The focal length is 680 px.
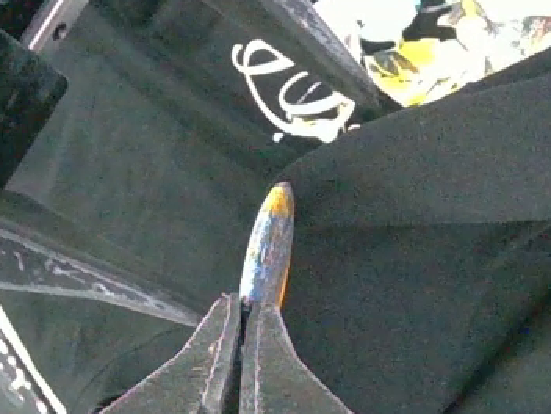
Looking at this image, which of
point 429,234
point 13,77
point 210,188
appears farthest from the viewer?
point 210,188

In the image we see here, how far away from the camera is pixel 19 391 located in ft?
1.204

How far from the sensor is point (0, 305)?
0.369 meters

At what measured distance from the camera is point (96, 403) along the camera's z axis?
0.314 meters

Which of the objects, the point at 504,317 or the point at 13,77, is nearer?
the point at 13,77

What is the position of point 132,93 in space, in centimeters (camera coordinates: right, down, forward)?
(-7.0, -5.5, 33.4)

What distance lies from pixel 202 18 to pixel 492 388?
20.4cm

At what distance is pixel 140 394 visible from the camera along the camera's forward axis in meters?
0.090

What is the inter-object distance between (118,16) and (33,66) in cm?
15.1

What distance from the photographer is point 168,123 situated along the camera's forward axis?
1.062 ft

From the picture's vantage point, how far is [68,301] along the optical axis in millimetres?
348

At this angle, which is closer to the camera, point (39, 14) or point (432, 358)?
point (39, 14)

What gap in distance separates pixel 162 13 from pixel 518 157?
204 mm

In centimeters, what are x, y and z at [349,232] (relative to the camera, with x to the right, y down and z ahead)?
(2.3, 0.8, 21.6)

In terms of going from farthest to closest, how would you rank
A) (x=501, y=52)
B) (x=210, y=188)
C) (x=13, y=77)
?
(x=210, y=188), (x=501, y=52), (x=13, y=77)

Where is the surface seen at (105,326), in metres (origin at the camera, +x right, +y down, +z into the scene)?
(-0.085, 0.060, 0.336)

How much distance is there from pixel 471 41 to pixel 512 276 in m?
0.093

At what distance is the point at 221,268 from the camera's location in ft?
1.016

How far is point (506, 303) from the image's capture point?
24.0cm

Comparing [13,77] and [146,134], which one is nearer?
[13,77]

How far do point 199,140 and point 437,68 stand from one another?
0.111m

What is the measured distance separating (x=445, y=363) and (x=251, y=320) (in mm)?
140

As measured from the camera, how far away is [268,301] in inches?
5.42
